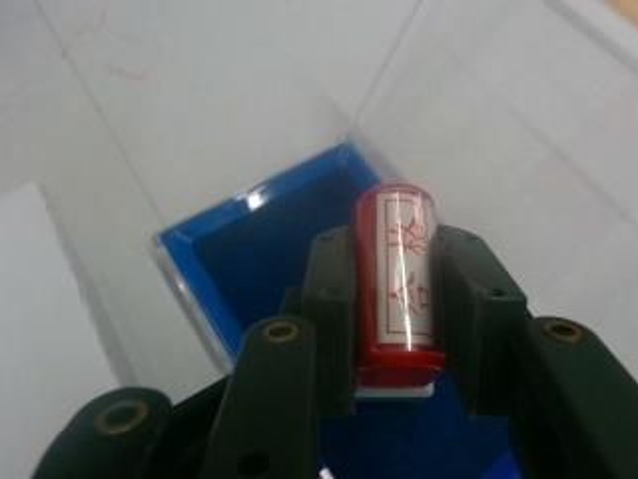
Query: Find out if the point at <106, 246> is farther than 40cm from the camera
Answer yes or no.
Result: no
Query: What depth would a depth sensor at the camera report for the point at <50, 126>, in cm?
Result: 19.6
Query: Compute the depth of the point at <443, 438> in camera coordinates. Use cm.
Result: 12.9
